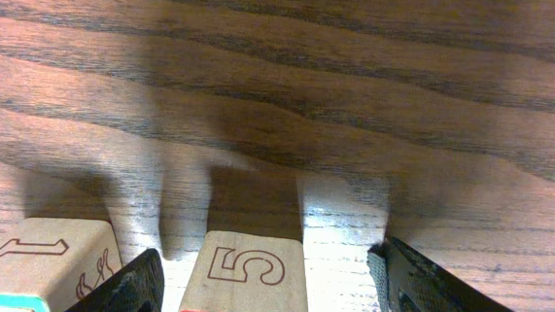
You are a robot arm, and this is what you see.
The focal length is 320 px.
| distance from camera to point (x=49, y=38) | 3.0 inches. |
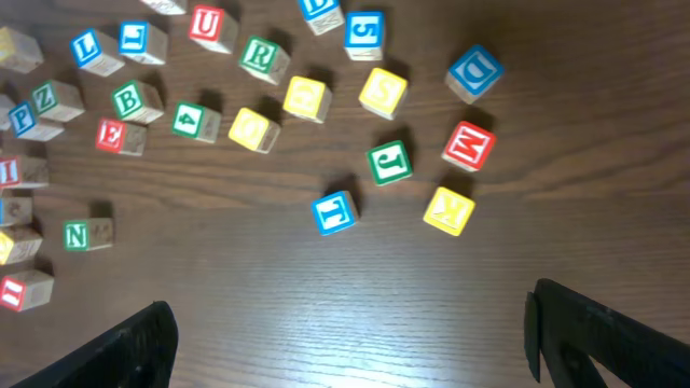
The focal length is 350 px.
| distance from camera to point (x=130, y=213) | 14.5 inches. |
